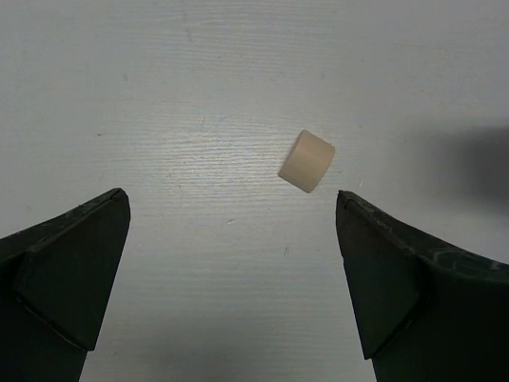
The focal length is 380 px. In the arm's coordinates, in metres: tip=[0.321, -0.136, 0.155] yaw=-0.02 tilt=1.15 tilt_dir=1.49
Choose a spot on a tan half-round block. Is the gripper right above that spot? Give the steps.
Tan half-round block: pixel (306, 163)
Spot straight below the gripper: (213, 226)
Gap right in the picture ≈ 0.069 m
Gap up in the picture ≈ 0.046 m
Picture right, in the arm's axes = (cos(yaw), sin(yaw)) = (cos(-0.02), sin(-0.02)) = (1.000, -0.020)
Picture up, in the arm's axes = (-sin(yaw), cos(yaw)) = (0.020, 1.000)
Move = gap right * picture right + gap up * picture up = 0.069 * (1.000, -0.020) + 0.046 * (0.020, 1.000) = (0.070, 0.045) m
Target = tip + move = (0.321, -0.136) + (0.070, 0.045) = (0.391, -0.091) m
Distance to move = sqrt(0.070^2 + 0.045^2) = 0.083 m
Lined up (within 0.02 m)? 0.083 >= 0.02, so no
